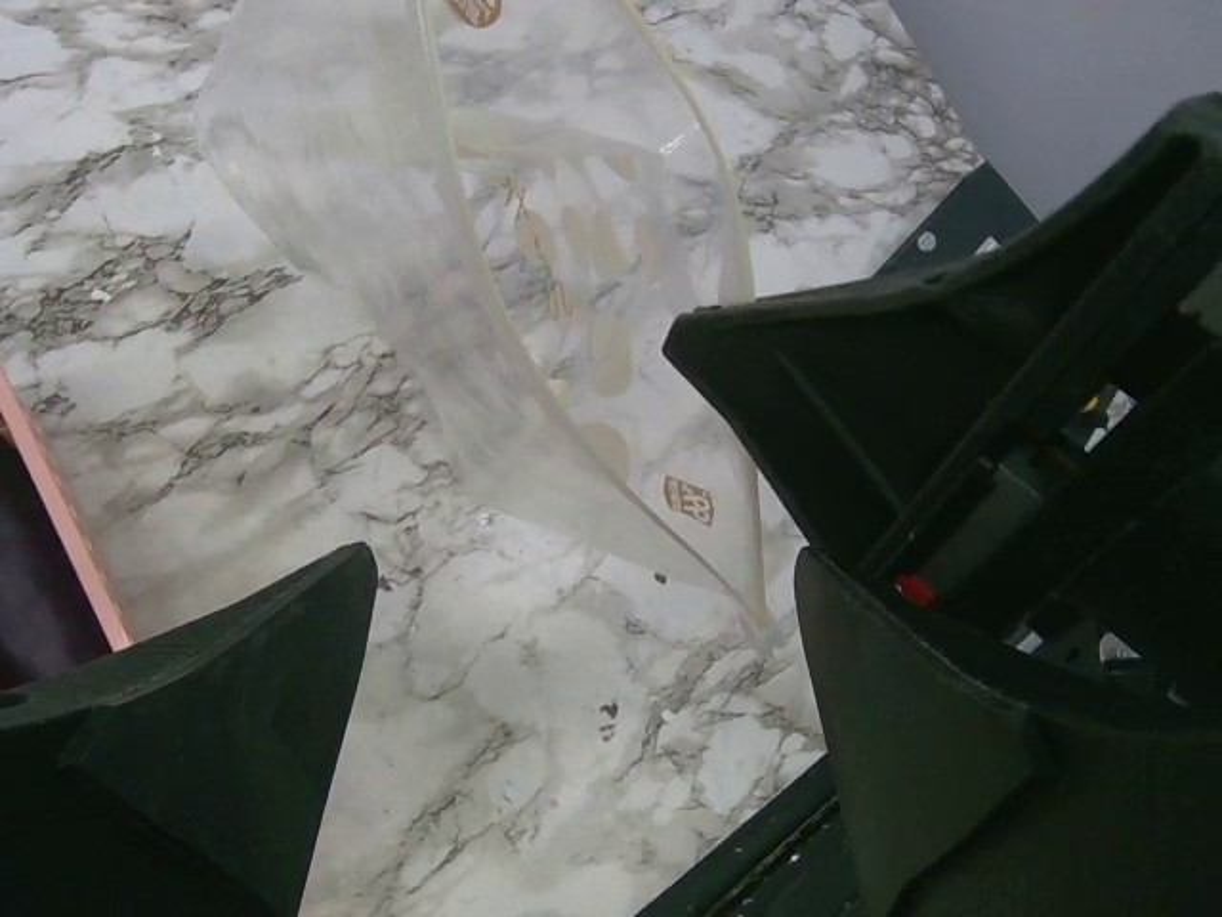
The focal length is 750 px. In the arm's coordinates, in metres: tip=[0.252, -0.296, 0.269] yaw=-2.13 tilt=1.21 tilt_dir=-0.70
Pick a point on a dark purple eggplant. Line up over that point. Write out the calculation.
Dark purple eggplant: at (52, 635)
Spot straight below the gripper: (419, 651)
Offset right in the picture ≈ -0.144 m
Offset up in the picture ≈ -0.003 m
Picture right, in the arm's axes = (cos(yaw), sin(yaw)) = (cos(-2.13), sin(-2.13)) = (-0.531, -0.848)
Picture up, in the arm's axes = (-sin(yaw), cos(yaw)) = (0.848, -0.531)
Move = offset right * picture right + offset up * picture up = -0.144 * (-0.531, -0.848) + (-0.003) * (0.848, -0.531) = (0.074, 0.124) m
New position = tip + move = (0.252, -0.296) + (0.074, 0.124) = (0.326, -0.172) m
Length of the move = sqrt(0.074^2 + 0.124^2) = 0.144 m
Already lined up (within 0.02 m)? 0.144 >= 0.02, so no
